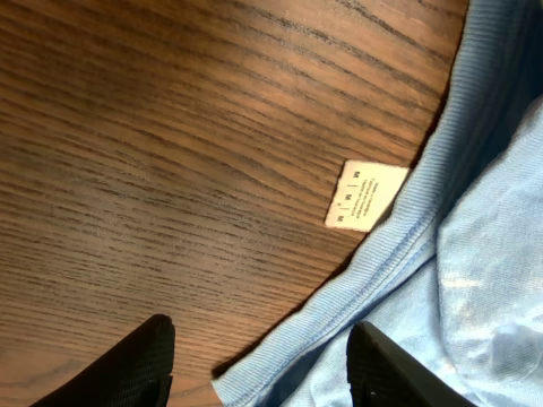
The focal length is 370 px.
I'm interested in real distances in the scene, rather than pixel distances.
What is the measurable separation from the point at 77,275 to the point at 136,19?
0.090 m

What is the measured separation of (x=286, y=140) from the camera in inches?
4.60

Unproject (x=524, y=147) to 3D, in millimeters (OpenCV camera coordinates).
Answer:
(86, -19, 127)

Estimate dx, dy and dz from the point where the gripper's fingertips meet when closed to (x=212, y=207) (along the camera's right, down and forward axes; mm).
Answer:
(-17, -33, 30)

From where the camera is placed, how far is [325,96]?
0.366 feet

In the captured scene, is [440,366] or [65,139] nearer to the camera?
[65,139]

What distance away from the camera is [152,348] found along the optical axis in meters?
0.076

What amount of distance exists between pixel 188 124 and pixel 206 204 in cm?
2.8

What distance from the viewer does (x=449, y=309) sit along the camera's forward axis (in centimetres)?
16.2

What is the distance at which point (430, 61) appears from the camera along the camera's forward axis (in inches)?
4.36

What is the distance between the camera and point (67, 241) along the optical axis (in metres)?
0.124

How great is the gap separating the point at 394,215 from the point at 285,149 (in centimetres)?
4.9

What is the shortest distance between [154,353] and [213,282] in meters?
0.062

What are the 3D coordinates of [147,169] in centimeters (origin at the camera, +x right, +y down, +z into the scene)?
(-3.9, -1.1, 11.5)

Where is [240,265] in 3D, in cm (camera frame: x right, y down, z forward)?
(-1.2, 2.3, 13.8)

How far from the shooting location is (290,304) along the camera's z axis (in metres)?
0.151

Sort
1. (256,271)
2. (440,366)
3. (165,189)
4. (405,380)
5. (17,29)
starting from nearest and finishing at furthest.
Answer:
(405,380) → (17,29) → (165,189) → (256,271) → (440,366)

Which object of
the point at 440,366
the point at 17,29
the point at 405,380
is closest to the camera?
the point at 405,380

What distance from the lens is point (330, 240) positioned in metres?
0.138

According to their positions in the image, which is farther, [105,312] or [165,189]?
[105,312]

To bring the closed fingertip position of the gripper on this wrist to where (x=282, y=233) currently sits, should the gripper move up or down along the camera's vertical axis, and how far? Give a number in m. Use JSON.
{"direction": "up", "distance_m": 0.023}

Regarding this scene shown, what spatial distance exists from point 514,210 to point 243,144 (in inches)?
4.20

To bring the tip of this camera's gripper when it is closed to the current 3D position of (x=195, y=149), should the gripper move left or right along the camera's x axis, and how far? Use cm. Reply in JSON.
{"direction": "left", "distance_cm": 2.1}

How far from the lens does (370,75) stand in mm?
110

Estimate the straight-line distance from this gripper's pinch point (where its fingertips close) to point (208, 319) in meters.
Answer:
0.060

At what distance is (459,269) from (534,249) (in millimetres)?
32

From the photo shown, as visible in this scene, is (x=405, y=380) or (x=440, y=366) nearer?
(x=405, y=380)
